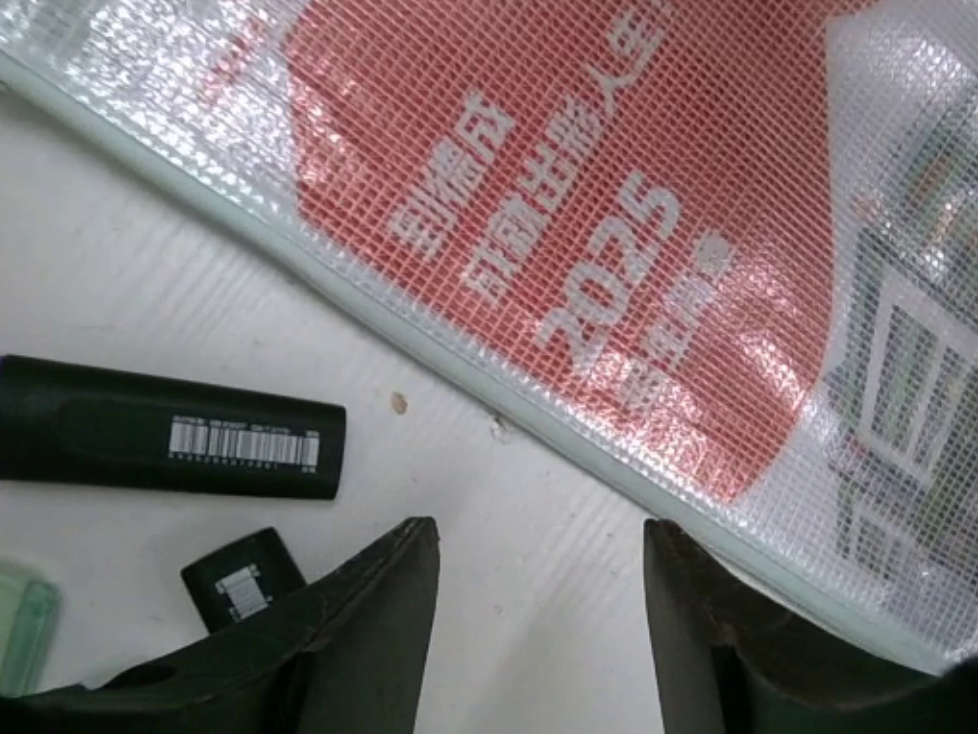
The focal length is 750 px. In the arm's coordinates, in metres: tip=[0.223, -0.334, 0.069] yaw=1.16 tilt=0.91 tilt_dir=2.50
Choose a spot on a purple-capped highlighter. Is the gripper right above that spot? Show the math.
Purple-capped highlighter: at (24, 417)
Spot straight below the gripper: (484, 510)
Gap right in the picture ≈ -0.102 m
Gap up in the picture ≈ 0.024 m
Picture right, in the arm's axes = (cos(yaw), sin(yaw)) = (cos(1.16), sin(1.16)) = (0.399, 0.917)
Picture up, in the arm's axes = (-sin(yaw), cos(yaw)) = (-0.917, 0.399)
Move = gap right × picture right + gap up × picture up = -0.102 × (0.399, 0.917) + 0.024 × (-0.917, 0.399) = (-0.063, -0.084) m
New position = tip + move = (0.223, -0.334) + (-0.063, -0.084) = (0.160, -0.418) m
Length of the move = √((-0.063)² + (-0.084)²) = 0.105 m
Lined up (within 0.02 m)? 0.105 ≥ 0.02, so no
